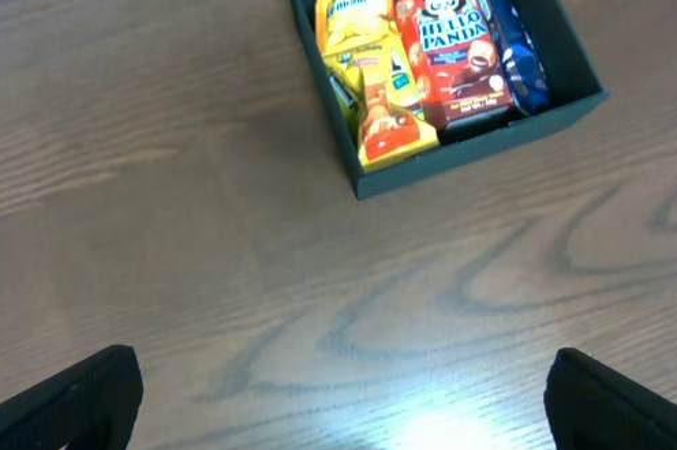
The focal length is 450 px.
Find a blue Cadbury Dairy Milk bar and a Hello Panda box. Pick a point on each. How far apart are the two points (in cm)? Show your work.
Blue Cadbury Dairy Milk bar: pixel (522, 64), depth ≈ 37.9 cm
Hello Panda box: pixel (440, 21), depth ≈ 37.9 cm
Difference across the image ≈ 8.0 cm
Depth difference = 37.9 - 37.9 = 0.0 cm
Distance = √(difference across the image² + depth difference²) = √(8.0² + 0.0²) = 8.0 cm
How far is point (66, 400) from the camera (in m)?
0.072
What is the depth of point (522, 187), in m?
0.399
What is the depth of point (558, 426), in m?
0.090
